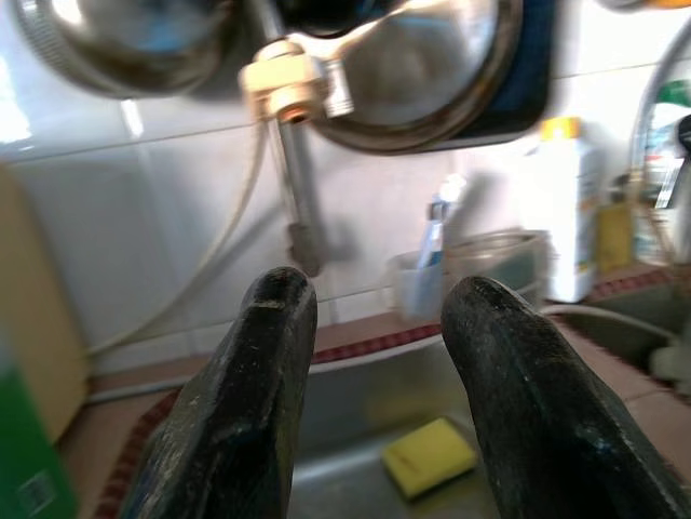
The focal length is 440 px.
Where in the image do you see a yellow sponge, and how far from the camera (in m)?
(430, 455), 0.522 m

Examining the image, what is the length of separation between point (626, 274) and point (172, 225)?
24.44 inches

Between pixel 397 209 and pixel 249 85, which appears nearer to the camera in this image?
pixel 249 85

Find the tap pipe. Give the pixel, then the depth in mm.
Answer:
(298,184), 514 mm

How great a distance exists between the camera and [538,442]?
6.3cm

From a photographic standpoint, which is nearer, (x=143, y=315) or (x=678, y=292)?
(x=143, y=315)

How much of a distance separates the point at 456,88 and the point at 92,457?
20.21 inches

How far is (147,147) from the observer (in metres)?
0.49

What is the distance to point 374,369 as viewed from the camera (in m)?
0.53

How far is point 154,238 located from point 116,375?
0.18 metres

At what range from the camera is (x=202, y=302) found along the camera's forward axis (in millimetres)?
550

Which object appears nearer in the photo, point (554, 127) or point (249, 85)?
point (249, 85)

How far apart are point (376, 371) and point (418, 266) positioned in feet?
0.45

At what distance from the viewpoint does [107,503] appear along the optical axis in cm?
35.4

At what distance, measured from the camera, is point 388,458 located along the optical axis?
529 millimetres

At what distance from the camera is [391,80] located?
45.7cm

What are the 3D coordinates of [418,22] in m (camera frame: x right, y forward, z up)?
(0.071, 0.436, 0.238)

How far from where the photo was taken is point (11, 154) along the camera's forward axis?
46.6cm

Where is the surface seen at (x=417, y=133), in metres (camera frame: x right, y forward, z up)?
(0.080, 0.500, 0.143)
